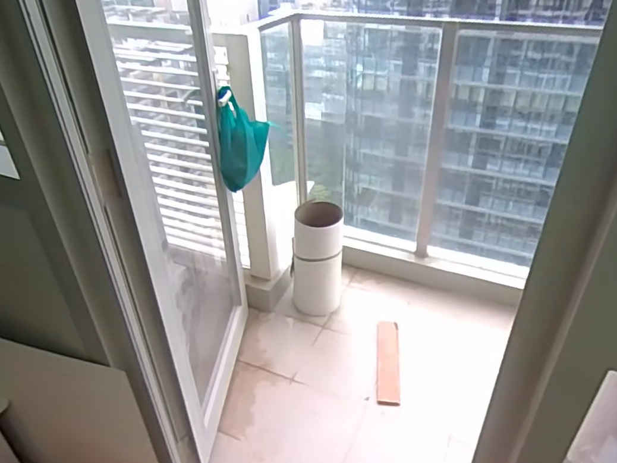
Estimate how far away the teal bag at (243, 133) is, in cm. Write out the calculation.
Opposite edges: (228, 86), (235, 192)
Real size ≈ 34.6 cm
Apparent size = √((235 - 228)² + (192 - 86)²) = 106 px
Focal length ≈ 470 px
Distance from the camera = focal length · real size / apparent size = 470 · 34.6 / 106 = 153.4 cm
